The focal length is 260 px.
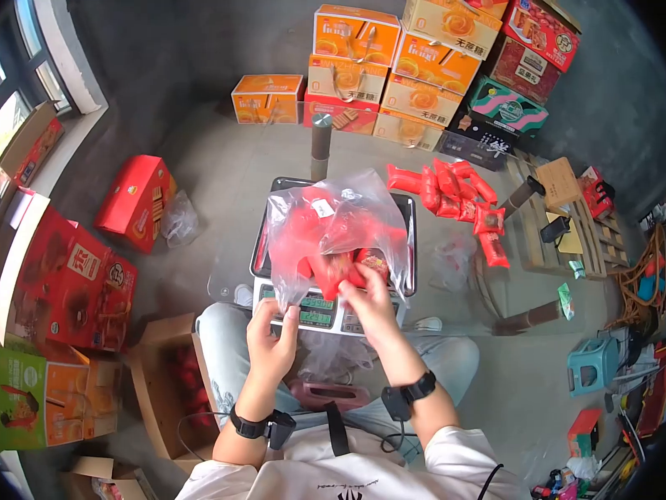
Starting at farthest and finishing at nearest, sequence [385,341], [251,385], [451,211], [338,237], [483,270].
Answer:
[483,270] → [451,211] → [338,237] → [385,341] → [251,385]

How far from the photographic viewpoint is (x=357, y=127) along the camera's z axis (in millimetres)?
1398

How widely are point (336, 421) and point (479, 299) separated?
3.129 ft

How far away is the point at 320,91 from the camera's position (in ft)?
3.921

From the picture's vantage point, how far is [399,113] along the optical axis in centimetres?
124.3

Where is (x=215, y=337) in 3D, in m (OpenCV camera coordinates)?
(-0.253, 0.192, 0.491)

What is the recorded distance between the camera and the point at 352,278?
425 mm

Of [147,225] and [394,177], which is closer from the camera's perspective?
[394,177]

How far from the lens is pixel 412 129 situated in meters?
1.331

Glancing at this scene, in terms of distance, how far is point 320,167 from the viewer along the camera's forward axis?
1.100 metres

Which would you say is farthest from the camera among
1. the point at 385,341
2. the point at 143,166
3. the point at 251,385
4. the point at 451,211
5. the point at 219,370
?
the point at 143,166

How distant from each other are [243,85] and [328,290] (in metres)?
1.455

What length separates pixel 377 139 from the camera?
1468mm

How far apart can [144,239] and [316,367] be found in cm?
94.1

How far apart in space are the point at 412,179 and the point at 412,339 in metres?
0.479

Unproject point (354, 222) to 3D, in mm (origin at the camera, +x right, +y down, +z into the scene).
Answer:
(35, -45, 421)

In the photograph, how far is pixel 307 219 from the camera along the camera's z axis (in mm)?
448

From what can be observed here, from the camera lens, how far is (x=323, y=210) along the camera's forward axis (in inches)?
18.05

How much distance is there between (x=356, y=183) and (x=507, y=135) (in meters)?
1.331

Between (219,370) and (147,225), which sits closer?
(219,370)

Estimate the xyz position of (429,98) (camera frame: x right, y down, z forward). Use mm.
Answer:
(523, -793, 1111)

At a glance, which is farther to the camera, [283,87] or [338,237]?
[283,87]

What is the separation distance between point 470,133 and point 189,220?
64.00 inches
